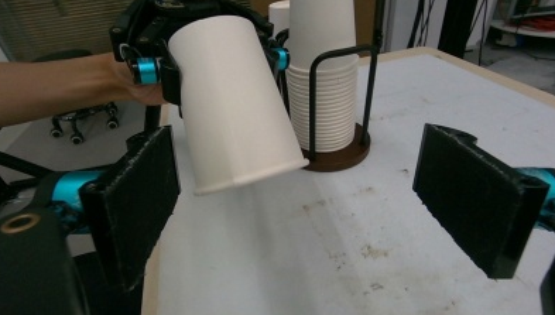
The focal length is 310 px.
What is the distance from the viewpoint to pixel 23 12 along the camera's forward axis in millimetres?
2066

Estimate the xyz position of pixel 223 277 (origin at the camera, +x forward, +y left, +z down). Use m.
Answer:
(0.246, 0.043, 0.097)

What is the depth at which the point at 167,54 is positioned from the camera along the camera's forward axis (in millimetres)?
174

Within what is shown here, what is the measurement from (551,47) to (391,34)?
4.205 ft

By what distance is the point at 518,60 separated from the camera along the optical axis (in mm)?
2204

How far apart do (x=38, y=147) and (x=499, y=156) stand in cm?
231.3

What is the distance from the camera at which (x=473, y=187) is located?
80 mm

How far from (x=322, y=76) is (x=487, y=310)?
8.88 inches

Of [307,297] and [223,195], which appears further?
[223,195]

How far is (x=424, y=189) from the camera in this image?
0.338 feet

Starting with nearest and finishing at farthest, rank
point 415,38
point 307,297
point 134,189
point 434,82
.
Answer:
1. point 134,189
2. point 307,297
3. point 434,82
4. point 415,38

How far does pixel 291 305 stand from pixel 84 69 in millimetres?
297

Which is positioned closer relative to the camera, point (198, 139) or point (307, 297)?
point (198, 139)

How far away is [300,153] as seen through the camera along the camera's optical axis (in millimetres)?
172

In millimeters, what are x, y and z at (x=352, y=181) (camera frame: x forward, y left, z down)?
(324, -78, 25)

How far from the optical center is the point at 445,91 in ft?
1.531

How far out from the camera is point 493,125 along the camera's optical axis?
15.07 inches

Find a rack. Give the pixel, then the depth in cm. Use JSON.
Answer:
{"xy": [341, 150], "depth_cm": 35.1}
